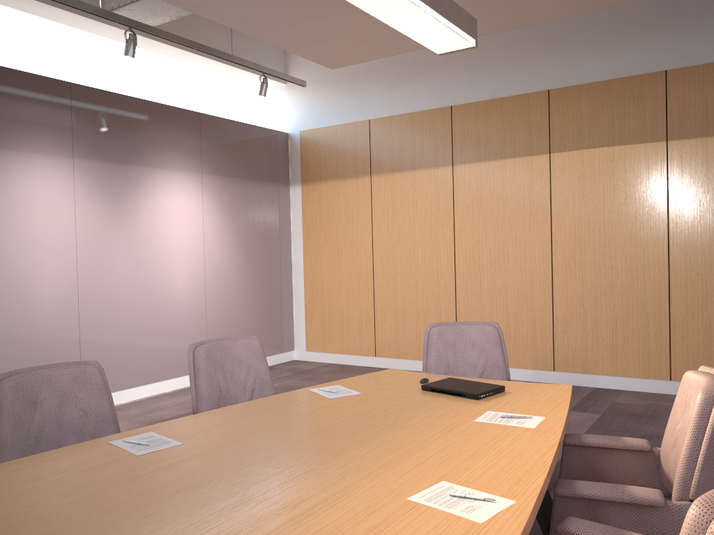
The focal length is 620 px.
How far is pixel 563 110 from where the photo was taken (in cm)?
628

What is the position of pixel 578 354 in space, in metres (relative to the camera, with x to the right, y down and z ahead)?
(2.25, 0.88, 6.28)

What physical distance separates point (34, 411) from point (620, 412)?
177 inches

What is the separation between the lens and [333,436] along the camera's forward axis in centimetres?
223

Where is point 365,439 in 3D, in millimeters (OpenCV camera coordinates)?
(28, 607, 2185)

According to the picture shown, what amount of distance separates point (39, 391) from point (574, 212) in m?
5.20

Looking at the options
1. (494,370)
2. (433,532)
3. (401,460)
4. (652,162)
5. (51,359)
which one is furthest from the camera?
(652,162)

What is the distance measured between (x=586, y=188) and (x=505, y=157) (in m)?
0.91

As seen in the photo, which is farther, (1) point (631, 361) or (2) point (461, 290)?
(2) point (461, 290)

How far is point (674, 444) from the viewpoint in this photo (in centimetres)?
229

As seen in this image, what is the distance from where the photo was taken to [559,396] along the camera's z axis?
273 centimetres

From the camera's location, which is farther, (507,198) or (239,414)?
(507,198)

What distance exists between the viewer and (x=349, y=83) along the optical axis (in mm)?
7688

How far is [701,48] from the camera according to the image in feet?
18.4

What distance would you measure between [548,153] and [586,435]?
4.37 m

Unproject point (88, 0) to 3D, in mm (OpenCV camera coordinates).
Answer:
(-2519, -2512, 5809)

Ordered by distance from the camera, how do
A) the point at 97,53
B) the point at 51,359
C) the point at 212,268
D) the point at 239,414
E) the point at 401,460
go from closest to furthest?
1. the point at 401,460
2. the point at 239,414
3. the point at 51,359
4. the point at 97,53
5. the point at 212,268

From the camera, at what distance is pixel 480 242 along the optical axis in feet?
22.3

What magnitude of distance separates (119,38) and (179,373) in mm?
3546

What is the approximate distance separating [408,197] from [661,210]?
2.71 meters

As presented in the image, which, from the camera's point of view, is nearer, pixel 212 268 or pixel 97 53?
pixel 97 53

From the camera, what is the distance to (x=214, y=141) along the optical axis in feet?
23.4

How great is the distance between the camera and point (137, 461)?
2.01 meters
